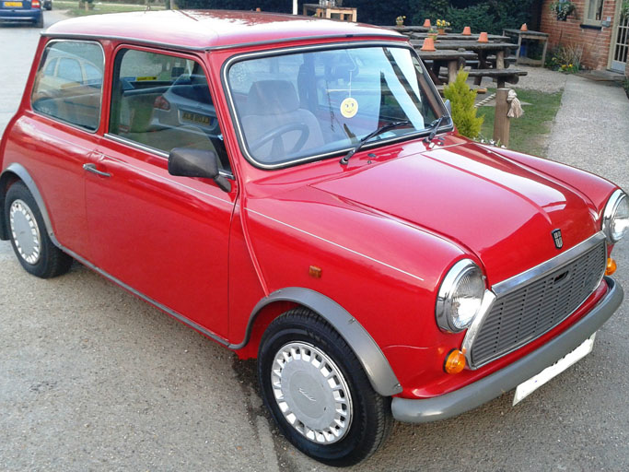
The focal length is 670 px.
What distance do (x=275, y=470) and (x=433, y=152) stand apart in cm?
187

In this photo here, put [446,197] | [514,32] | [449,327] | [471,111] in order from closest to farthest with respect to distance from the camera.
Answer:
[449,327]
[446,197]
[471,111]
[514,32]

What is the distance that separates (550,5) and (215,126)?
17312 millimetres

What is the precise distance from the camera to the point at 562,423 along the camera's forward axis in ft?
11.2

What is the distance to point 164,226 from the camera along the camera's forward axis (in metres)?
3.60

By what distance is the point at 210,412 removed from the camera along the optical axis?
11.6 ft

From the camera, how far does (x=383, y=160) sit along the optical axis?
11.6 feet

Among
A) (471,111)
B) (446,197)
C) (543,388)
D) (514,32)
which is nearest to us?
(446,197)

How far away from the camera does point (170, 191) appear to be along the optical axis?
3546 mm

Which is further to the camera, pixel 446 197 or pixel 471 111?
pixel 471 111

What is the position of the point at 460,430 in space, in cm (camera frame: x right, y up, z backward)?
(73, -98, -339)

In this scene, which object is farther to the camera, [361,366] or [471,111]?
[471,111]

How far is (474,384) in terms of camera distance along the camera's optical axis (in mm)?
2795

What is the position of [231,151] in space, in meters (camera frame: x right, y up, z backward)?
(-0.40, 0.41, -3.28)

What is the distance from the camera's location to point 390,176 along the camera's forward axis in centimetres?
335

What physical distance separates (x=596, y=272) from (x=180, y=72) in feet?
7.89

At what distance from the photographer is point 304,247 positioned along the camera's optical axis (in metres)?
2.93

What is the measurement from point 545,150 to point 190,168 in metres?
6.84

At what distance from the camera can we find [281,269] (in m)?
3.03

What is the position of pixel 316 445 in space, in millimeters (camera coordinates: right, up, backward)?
(8, -971, -3119)

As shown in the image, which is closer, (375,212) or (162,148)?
(375,212)

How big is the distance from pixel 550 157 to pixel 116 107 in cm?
618

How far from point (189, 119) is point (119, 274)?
1.12 meters
